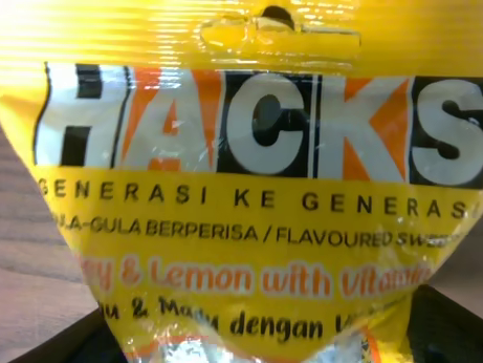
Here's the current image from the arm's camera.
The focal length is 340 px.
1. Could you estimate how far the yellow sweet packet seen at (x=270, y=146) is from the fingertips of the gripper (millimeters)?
52
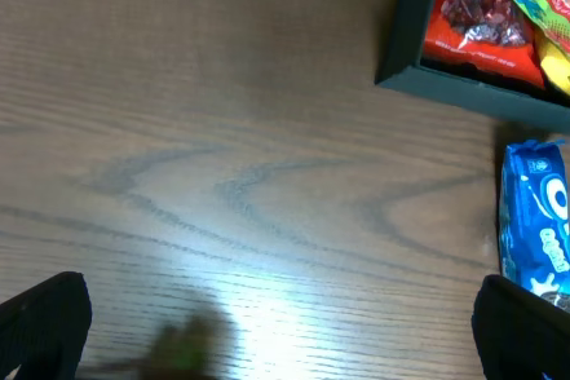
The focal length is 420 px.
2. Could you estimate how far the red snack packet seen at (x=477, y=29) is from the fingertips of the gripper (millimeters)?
271
